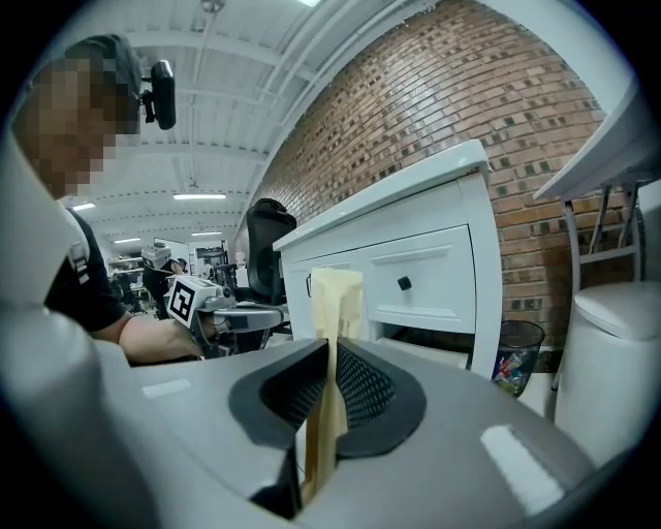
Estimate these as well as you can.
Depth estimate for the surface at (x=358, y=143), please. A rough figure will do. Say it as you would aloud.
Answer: three feet
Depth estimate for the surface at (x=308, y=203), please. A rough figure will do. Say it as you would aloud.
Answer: five feet
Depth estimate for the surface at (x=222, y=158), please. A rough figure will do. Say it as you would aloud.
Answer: seven feet
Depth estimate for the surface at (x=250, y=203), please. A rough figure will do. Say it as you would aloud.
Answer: twelve feet
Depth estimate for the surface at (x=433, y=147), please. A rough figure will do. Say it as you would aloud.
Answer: two feet
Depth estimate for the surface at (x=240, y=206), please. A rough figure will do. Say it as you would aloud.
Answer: thirteen feet
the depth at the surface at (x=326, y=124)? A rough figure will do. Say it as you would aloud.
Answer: four feet
